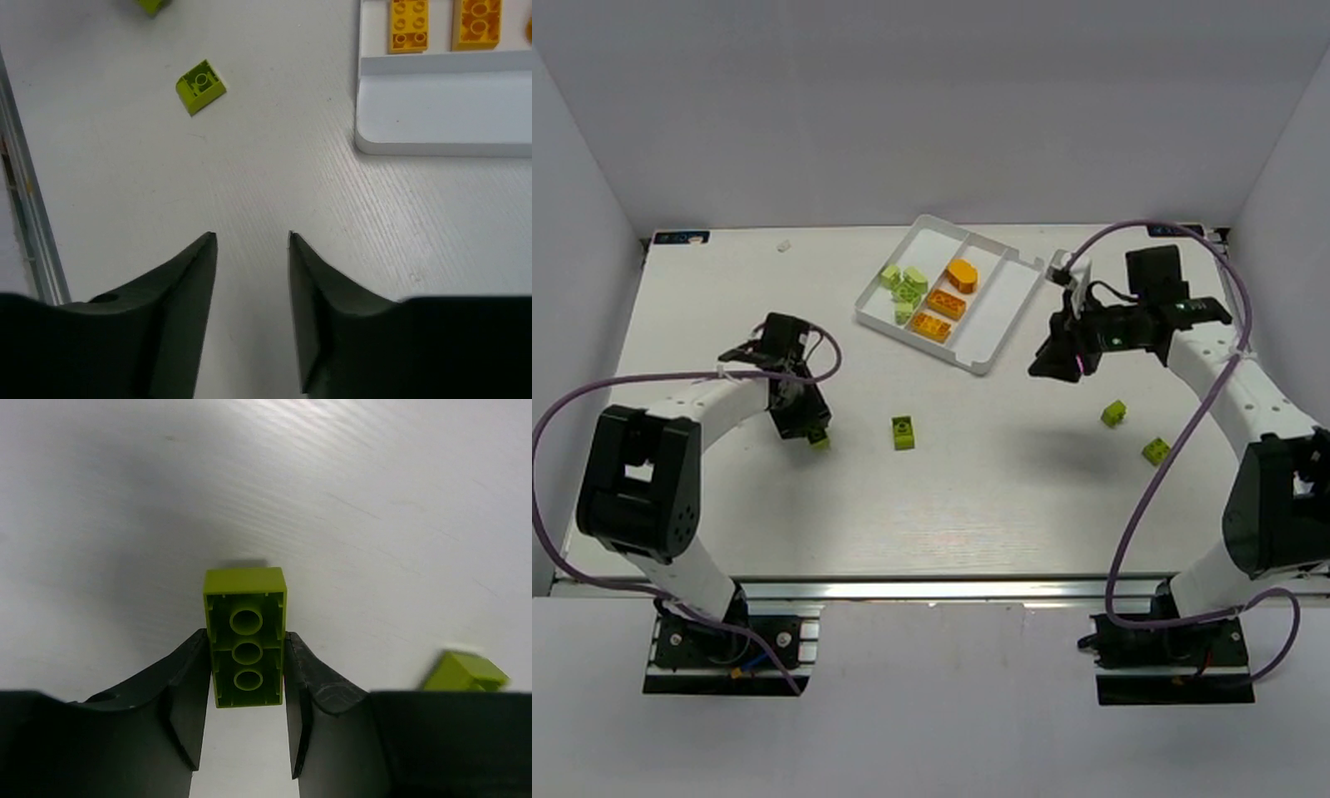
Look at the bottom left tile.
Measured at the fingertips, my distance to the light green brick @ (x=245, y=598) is 3 centimetres.
